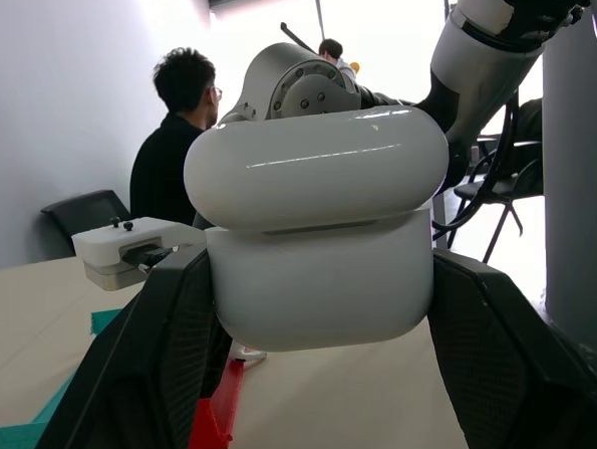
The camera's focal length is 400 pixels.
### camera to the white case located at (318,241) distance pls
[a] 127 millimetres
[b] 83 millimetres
b

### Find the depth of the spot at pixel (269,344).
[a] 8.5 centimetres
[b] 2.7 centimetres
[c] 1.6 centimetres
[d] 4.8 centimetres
a

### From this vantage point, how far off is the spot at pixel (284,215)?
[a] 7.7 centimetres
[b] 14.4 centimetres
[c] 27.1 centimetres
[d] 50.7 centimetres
a

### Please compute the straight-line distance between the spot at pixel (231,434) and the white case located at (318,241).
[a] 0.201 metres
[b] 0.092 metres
a

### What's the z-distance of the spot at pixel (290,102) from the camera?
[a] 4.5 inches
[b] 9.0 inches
b

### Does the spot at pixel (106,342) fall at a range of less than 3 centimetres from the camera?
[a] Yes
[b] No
b

